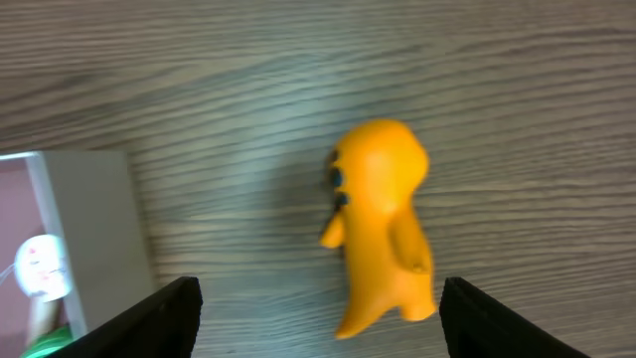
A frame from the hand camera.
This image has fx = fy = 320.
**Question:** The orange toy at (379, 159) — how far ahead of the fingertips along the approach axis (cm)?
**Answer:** 12.0 cm

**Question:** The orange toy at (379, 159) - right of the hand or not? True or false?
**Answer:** true

